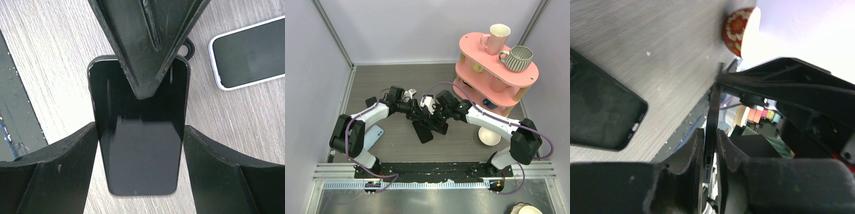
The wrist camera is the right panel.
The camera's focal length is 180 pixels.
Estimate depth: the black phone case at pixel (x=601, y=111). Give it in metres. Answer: 0.188 m
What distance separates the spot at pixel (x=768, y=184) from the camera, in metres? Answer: 0.031 m
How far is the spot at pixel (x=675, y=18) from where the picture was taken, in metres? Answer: 0.246 m
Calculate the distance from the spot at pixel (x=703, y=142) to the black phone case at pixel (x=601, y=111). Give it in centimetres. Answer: 13.9 cm
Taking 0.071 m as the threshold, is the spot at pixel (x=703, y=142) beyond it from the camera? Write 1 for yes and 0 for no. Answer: 1
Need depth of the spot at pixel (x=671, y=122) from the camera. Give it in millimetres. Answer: 347 mm
